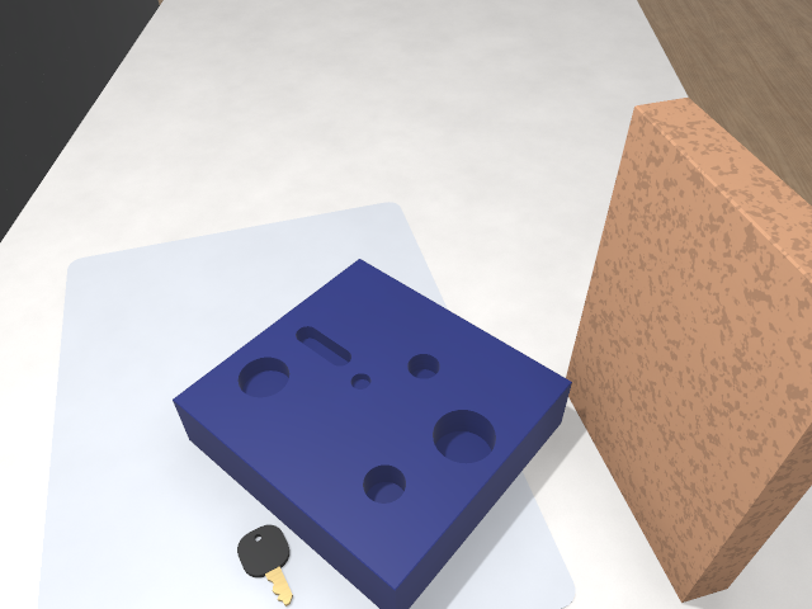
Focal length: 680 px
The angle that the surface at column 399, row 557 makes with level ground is 0°.
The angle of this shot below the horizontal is 46°.
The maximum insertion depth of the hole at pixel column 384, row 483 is 1.8 centimeters.
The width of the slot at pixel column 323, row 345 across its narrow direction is 1.3 centimeters.
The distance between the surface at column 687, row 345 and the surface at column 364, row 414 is 17.5 centimeters.
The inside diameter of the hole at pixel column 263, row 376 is 3.0 centimeters.
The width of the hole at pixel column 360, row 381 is 1.2 centimeters.
